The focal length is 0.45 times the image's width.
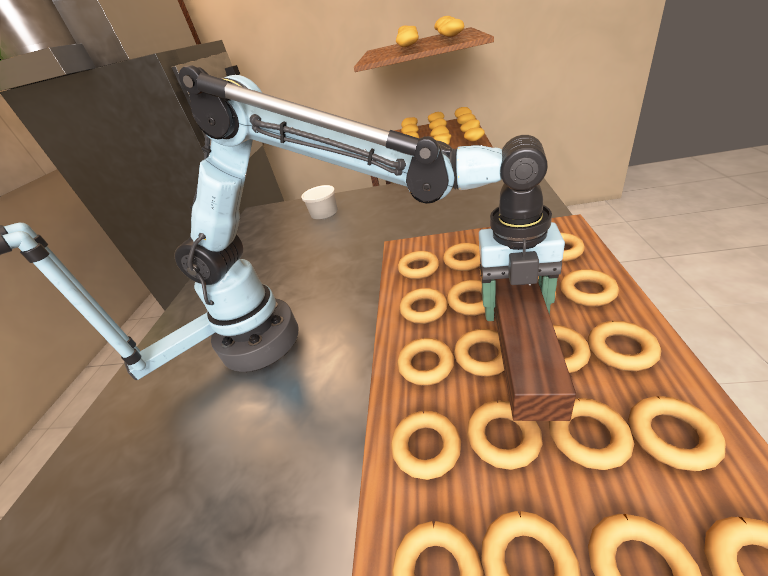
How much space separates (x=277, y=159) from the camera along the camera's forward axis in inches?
95.48

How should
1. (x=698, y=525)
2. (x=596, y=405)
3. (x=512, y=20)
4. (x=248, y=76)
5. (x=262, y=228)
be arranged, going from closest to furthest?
1. (x=698, y=525)
2. (x=596, y=405)
3. (x=262, y=228)
4. (x=512, y=20)
5. (x=248, y=76)

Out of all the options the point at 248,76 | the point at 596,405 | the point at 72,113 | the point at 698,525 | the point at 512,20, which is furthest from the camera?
the point at 248,76

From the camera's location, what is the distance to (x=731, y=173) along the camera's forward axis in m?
2.450

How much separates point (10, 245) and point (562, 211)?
3.307ft

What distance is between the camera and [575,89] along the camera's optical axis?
208.1cm

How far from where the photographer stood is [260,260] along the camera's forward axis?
0.983 m

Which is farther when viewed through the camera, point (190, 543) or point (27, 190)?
point (27, 190)

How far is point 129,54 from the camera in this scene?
1.346m

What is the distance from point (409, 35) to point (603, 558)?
5.410ft

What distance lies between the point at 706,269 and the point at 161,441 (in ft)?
7.703

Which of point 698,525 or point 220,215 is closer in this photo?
point 698,525

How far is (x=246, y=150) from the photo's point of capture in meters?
0.472

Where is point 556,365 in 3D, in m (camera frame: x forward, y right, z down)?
(0.390, 0.187, 0.084)

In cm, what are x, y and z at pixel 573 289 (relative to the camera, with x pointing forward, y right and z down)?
(59.4, 31.3, 0.2)

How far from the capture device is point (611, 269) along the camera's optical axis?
0.646 metres

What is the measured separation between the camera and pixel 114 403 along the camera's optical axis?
0.663m

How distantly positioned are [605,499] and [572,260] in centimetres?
43.3

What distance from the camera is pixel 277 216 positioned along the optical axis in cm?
119.7

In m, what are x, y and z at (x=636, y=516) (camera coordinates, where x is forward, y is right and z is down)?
(0.344, 0.242, 0.219)

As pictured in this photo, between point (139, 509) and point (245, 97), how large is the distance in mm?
551

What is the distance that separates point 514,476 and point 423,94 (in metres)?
2.203

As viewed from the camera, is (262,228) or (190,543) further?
(262,228)
